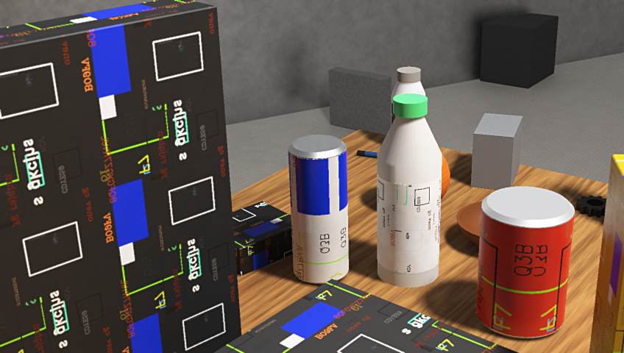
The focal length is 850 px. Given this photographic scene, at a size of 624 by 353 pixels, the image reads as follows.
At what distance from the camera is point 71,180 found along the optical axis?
0.56 m

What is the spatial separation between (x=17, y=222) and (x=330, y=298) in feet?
0.93

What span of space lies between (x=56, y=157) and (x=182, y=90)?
102 millimetres

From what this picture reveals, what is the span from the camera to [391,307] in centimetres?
71.0

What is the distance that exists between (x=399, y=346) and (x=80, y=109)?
0.30m

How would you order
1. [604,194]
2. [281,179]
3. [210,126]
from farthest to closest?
[281,179]
[604,194]
[210,126]

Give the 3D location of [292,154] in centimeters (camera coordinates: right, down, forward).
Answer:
(-1.7, -2.0, 75.5)

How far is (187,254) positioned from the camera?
25.38 inches

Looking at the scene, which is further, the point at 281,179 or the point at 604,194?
the point at 281,179

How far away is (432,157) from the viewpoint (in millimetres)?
748

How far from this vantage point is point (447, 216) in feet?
3.04

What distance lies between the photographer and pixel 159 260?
2.063ft

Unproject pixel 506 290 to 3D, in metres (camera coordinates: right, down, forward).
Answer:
(0.158, 0.092, 0.690)

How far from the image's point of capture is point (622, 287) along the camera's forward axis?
0.54 m

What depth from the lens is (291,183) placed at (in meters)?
0.77

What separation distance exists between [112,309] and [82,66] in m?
0.18

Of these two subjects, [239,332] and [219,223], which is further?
[239,332]

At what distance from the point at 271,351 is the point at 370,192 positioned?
36.8cm

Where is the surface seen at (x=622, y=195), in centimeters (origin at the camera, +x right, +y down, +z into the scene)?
(19.7, 1.2, 54.0)

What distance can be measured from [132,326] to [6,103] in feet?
0.65

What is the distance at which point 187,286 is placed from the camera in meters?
0.65

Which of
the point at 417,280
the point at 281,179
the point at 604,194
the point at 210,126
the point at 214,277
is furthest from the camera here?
the point at 281,179
